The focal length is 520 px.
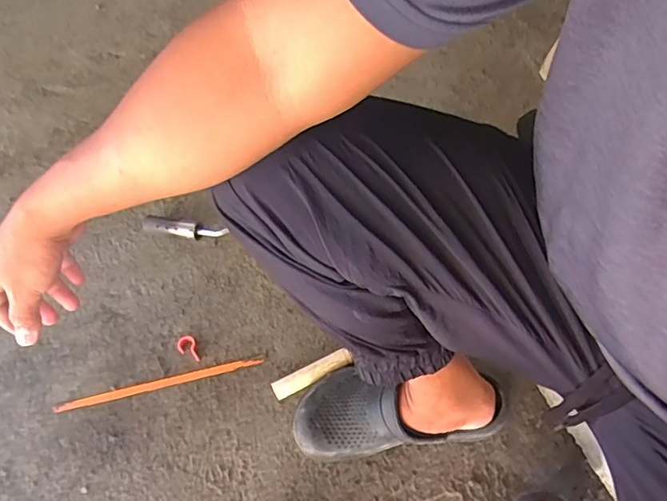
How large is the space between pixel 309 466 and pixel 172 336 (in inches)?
11.20

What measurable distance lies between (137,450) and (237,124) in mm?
578

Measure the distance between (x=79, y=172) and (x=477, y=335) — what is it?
335mm

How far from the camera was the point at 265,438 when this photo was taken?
0.731 metres

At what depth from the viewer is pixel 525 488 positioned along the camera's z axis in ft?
2.293

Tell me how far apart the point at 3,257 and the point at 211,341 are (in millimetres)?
410

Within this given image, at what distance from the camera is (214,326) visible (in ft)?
2.678

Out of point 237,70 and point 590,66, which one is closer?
point 590,66

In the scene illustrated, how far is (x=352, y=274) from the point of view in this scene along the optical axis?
407 mm

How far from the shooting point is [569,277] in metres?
0.367

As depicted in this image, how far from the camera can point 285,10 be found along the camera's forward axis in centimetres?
28.0

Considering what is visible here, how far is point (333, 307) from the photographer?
45.8 centimetres

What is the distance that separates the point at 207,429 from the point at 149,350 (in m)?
0.153

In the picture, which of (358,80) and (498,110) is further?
(498,110)

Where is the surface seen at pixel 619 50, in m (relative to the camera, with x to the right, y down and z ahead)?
(0.138, -0.097, 0.254)

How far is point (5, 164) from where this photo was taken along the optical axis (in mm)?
971

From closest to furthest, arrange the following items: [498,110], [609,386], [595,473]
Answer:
[609,386]
[595,473]
[498,110]

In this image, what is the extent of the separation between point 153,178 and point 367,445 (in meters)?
0.477

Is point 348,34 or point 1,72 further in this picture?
point 1,72

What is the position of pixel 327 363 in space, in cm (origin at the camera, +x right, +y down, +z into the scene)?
(-0.9, 16.4, 76.0)

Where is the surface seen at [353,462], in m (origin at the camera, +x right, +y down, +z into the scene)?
(0.028, 0.290, 0.717)

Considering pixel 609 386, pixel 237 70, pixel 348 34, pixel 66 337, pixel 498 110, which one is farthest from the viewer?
pixel 498 110

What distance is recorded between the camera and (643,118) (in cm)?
25.0
